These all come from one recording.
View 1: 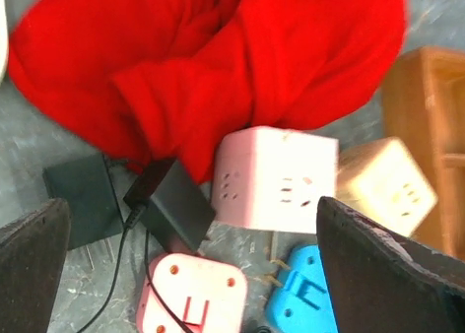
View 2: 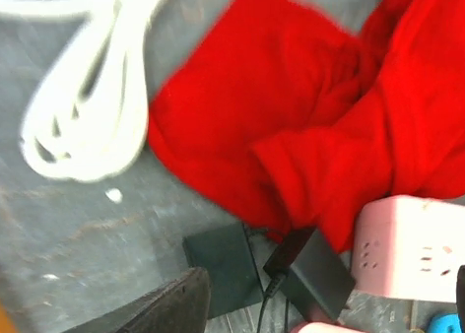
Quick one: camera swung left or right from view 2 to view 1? right
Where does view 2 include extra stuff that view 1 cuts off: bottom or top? top
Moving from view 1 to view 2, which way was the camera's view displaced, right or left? left
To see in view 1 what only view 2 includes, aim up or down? up
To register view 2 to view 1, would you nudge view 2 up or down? up
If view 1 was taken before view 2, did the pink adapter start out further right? no
